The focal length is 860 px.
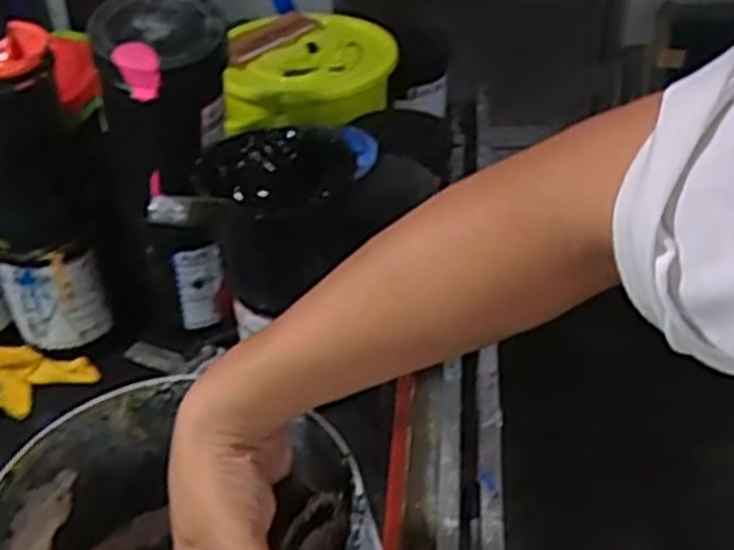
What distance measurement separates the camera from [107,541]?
60.6cm

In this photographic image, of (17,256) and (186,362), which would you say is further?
(186,362)

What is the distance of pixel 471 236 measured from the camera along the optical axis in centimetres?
39.4

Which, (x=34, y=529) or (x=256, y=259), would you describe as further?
(x=256, y=259)

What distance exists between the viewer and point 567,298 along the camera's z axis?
405 millimetres

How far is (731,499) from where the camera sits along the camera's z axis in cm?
171.4

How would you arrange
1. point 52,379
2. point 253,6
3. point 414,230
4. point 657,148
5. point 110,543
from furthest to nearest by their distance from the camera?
point 253,6, point 52,379, point 110,543, point 414,230, point 657,148

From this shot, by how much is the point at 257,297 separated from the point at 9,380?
0.30 metres

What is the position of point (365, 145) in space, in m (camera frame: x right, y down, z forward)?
(-0.002, -0.133, 0.876)

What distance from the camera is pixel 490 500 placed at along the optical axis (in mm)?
702

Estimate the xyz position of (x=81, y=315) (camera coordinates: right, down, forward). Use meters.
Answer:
(-0.279, 0.039, 0.837)

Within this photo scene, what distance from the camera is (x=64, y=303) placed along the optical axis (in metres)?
0.81

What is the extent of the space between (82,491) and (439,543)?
10.88 inches

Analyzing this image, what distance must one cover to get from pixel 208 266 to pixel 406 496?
28.2cm

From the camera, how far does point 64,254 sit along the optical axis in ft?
2.58

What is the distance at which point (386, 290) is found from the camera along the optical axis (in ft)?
1.38

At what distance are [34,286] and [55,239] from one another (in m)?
0.06

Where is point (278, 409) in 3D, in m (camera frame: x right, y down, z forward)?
(-0.047, 0.072, 0.463)

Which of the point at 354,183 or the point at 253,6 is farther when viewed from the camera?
the point at 253,6

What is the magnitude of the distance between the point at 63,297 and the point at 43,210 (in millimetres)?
91

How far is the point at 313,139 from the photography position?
2.395 ft

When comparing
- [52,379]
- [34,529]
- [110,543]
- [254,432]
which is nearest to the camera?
[254,432]

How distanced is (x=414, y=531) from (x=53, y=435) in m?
0.31
